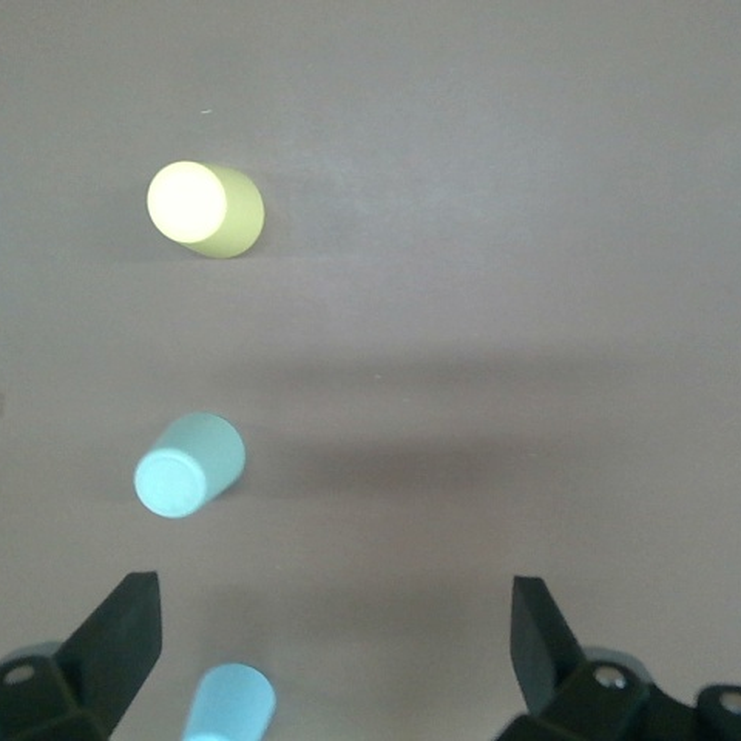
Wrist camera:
What's the minimum gripper opening that fits around the light blue cup located at [195, 459]?
roughly 2.6 inches

Length of the light blue cup located at [195, 459]?
roughly 3.9 inches

what is distance of the light blue cup located at [195, 459] to the camera
roughly 17.9 inches

